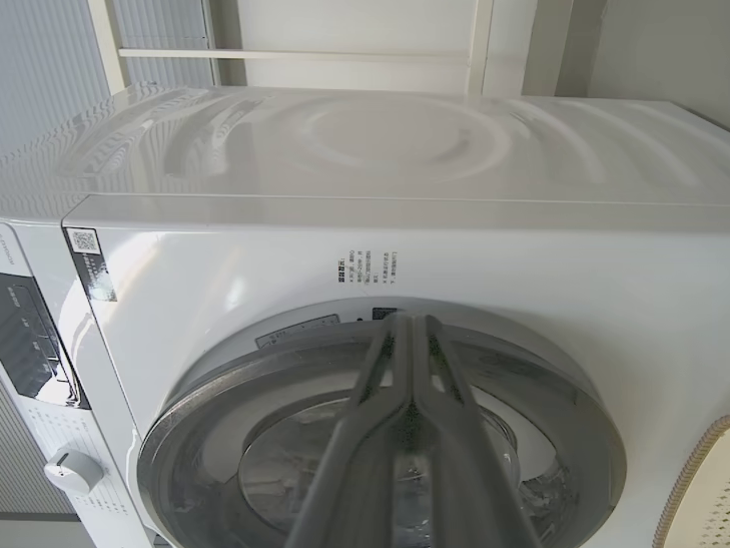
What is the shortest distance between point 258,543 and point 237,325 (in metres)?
0.269

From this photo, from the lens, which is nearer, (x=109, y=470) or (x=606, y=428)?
(x=606, y=428)

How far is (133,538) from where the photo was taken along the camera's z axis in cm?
58.9

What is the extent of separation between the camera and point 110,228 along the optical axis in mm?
359

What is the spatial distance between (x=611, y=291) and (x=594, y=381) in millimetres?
98

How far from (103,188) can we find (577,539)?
540mm

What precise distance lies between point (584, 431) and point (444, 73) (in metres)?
0.846

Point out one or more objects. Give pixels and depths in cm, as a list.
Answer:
- dark control panel (12, 330): 42.3 cm

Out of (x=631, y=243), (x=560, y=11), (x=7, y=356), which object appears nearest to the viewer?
(x=631, y=243)

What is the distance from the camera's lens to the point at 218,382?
1.203ft

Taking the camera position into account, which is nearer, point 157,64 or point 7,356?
point 7,356

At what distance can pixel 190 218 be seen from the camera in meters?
0.362

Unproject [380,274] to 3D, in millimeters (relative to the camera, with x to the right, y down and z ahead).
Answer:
(13, 0, 367)

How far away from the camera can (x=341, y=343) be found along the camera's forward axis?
35.0cm

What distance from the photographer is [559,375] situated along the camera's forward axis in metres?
0.354

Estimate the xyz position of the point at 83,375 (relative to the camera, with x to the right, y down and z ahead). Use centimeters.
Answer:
(-24.5, 8.8, 44.2)

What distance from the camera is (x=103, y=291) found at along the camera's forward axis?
1.268 ft

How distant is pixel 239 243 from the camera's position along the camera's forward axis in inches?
14.15
